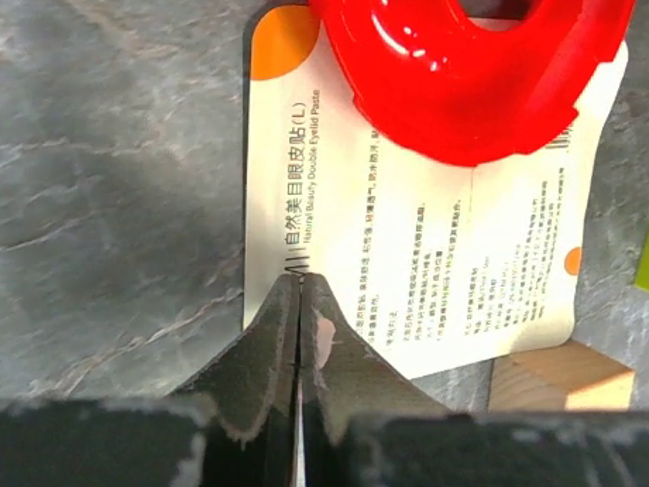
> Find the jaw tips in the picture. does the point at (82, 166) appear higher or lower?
higher
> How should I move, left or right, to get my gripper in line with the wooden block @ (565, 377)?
right
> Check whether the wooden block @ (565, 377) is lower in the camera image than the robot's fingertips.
yes
